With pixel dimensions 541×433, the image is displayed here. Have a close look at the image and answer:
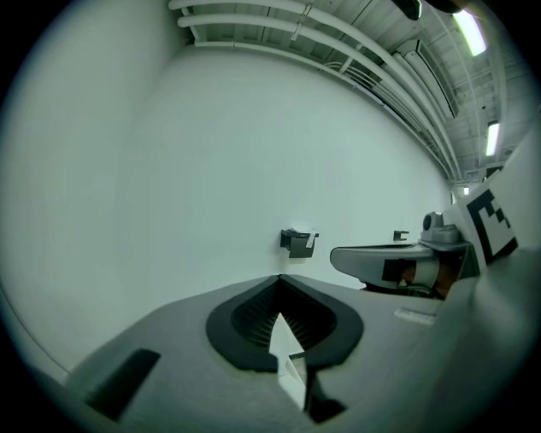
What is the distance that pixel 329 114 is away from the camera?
0.732 m

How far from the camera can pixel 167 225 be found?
1.784ft

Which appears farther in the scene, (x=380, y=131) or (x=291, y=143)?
(x=380, y=131)

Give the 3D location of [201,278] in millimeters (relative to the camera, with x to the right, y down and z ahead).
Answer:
(-358, 323, 585)

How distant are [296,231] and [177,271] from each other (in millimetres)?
644

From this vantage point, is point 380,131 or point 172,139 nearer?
point 172,139

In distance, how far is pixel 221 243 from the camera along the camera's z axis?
608 millimetres

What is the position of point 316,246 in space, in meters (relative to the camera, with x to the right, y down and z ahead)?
(0.269, 0.176, 0.719)

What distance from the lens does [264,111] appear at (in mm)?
634

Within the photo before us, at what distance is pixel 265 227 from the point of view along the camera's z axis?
65.4 cm

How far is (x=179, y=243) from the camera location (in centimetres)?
56.0

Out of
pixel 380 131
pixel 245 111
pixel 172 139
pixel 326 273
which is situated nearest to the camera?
pixel 172 139

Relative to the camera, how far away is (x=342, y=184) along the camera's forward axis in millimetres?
755

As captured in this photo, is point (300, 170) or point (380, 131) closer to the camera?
point (300, 170)

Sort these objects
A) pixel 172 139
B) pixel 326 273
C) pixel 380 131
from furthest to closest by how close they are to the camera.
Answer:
1. pixel 380 131
2. pixel 326 273
3. pixel 172 139

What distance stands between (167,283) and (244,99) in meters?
1.132

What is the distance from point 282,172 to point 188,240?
1.953 feet

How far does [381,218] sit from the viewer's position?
0.858 metres

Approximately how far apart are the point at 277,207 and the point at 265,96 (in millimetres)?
707

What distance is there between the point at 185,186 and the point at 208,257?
369 mm

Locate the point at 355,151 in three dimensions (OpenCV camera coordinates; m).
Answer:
(0.617, -0.476, 0.782)

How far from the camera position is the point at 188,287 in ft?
1.865

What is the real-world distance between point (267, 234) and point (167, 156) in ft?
2.195
